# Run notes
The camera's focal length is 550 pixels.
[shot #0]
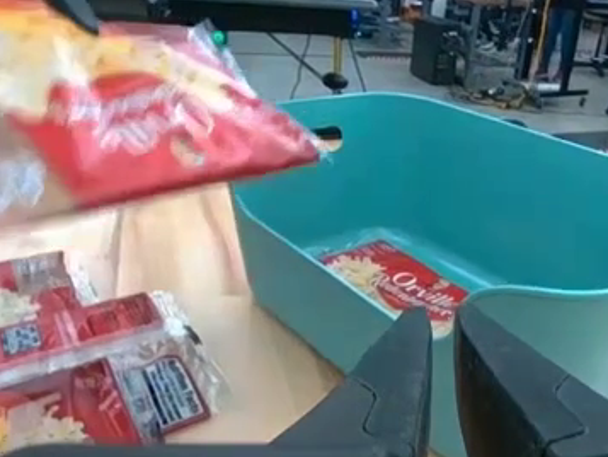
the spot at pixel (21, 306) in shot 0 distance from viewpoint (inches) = 14.5
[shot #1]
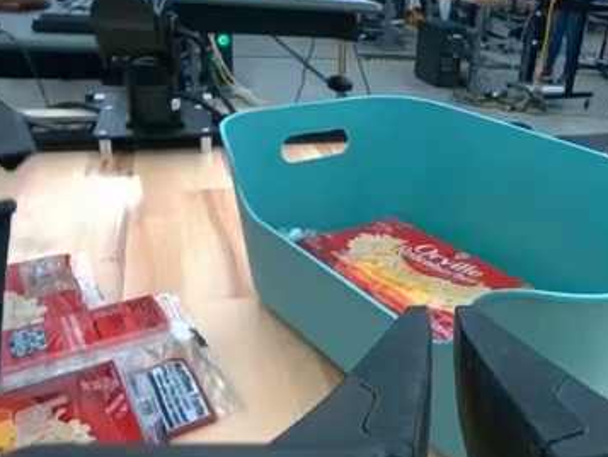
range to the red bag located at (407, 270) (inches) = 14.5
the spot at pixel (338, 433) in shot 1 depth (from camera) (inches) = 2.4
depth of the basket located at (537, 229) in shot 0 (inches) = 14.3
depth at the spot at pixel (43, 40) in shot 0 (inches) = 8.5
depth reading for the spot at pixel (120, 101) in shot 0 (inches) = 8.5
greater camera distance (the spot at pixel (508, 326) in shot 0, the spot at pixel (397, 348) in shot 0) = spot at pixel (508, 326) in shot 0
